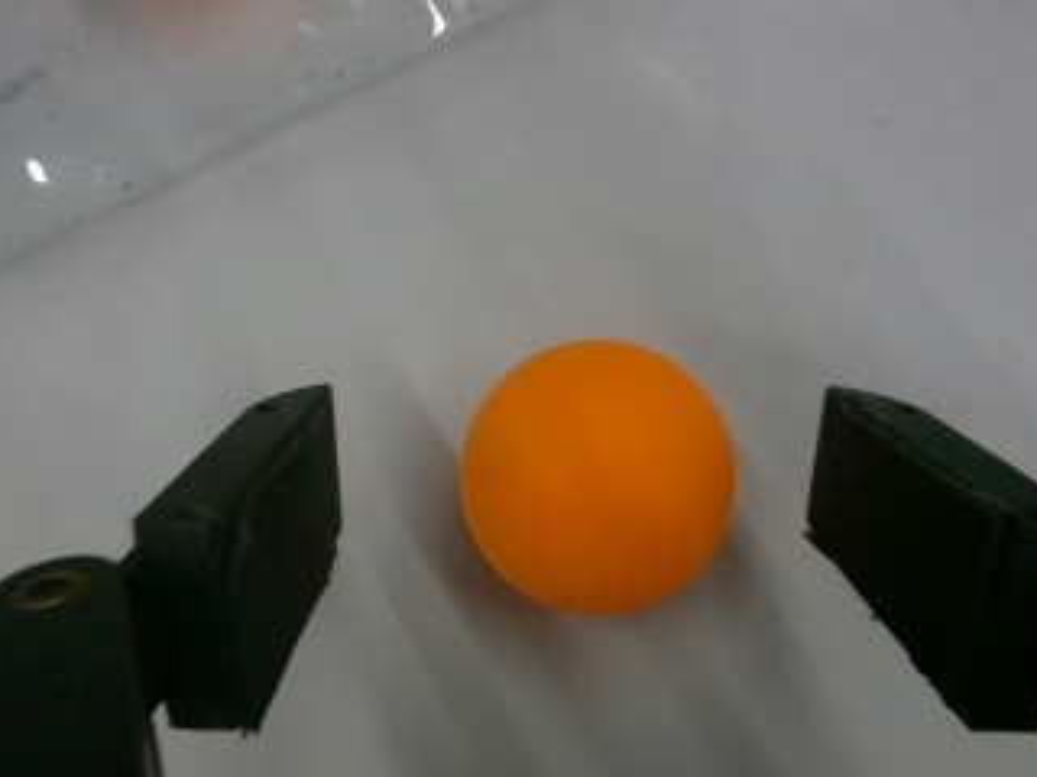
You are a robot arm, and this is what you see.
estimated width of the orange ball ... 4 cm
